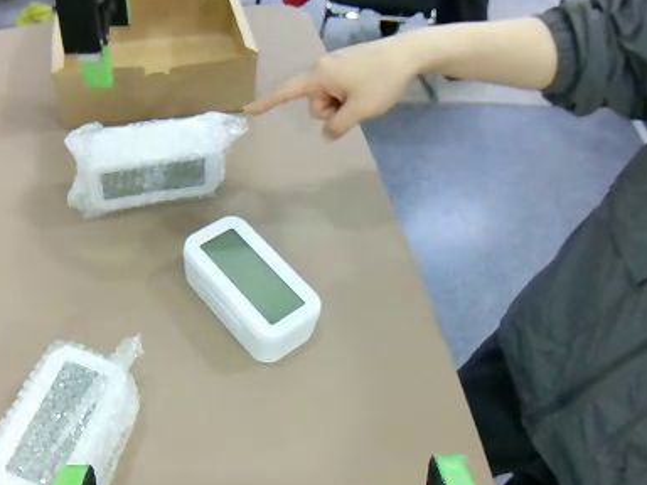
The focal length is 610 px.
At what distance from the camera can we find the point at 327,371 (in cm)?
55.3

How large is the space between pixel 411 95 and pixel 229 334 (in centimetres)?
201.0

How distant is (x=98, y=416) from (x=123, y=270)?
19.1cm

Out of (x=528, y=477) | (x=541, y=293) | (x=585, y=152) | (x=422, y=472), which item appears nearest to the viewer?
(x=422, y=472)

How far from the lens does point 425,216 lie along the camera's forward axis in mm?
1987

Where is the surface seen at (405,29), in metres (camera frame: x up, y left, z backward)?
(0.954, -0.378, -2.641)

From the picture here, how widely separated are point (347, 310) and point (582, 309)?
0.788ft

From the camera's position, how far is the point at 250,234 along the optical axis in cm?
58.1

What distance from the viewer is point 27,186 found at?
0.639m

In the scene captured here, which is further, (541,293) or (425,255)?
(425,255)

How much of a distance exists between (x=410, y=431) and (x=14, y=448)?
0.333 meters

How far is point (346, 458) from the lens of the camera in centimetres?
50.1

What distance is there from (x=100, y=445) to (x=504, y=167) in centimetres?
203.8

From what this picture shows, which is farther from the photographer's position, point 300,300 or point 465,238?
point 465,238

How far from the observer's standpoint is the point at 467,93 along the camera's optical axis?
97.82 inches

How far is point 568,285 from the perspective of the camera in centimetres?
61.2

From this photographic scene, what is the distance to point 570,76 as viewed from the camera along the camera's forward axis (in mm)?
578

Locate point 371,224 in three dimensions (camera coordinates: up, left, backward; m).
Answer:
(0.020, -0.053, -0.675)

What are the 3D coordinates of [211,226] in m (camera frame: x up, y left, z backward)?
(0.016, 0.106, -0.579)

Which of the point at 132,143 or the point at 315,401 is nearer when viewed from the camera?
the point at 315,401

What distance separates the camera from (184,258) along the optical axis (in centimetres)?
60.7

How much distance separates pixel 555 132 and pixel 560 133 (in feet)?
0.087

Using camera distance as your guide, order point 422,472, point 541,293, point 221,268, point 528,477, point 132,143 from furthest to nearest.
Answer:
1. point 528,477
2. point 541,293
3. point 132,143
4. point 221,268
5. point 422,472
